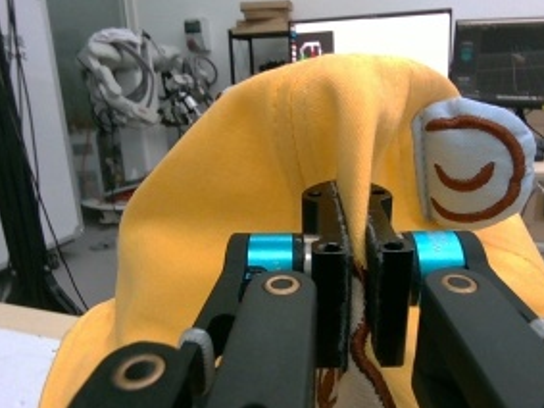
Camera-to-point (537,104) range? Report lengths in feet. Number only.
4.8

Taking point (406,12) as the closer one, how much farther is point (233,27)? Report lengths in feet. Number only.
4.8

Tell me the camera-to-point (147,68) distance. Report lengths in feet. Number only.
9.5

